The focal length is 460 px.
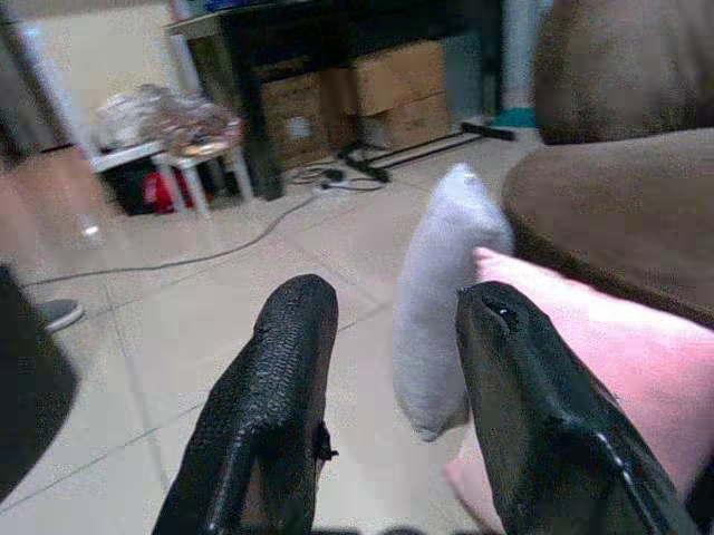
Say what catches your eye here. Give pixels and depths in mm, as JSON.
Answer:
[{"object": "pillows", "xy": [440, 291], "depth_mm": 658}]

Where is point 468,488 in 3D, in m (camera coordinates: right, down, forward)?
(0.147, 0.306, 0.618)

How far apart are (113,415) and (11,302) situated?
0.306 m

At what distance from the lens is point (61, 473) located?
33.27 inches

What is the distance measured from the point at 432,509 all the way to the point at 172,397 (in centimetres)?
59.0

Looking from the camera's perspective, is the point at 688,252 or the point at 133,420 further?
the point at 133,420

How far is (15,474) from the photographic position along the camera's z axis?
83.5cm

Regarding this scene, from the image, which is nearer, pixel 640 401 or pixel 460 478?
pixel 640 401

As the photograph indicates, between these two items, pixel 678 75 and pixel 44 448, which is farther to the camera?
pixel 44 448

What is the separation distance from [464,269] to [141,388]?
2.575ft

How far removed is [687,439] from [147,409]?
3.035 ft

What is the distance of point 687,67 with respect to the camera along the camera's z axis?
2.384ft

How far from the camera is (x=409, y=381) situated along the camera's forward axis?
2.502 ft

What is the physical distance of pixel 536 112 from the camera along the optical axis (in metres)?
0.792

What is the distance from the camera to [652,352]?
39.1cm

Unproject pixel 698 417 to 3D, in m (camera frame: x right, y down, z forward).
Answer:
(0.279, 0.125, 0.370)

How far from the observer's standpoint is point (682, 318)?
44.1cm

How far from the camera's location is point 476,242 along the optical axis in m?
0.587
